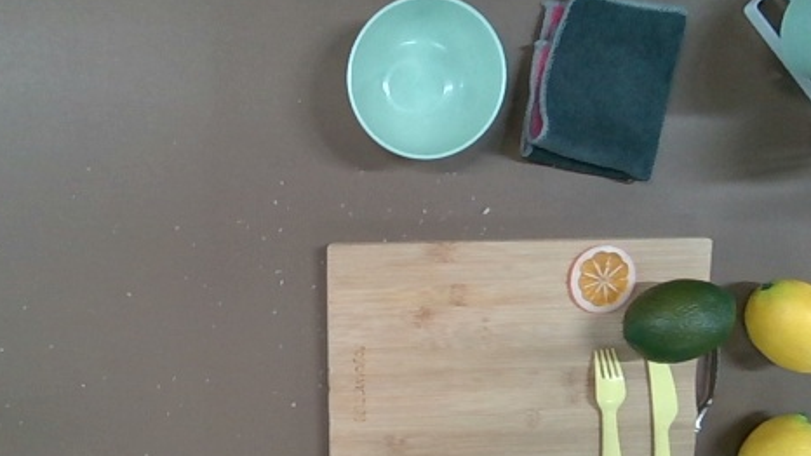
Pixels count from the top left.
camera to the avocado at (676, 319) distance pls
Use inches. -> 20.5 in
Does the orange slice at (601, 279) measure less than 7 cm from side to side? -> yes
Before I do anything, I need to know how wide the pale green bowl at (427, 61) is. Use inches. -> 4.7 in
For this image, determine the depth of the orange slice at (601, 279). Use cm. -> 56.7 cm
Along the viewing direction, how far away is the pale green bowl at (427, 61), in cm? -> 53.3 cm
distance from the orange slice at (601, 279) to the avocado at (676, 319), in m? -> 0.068 m
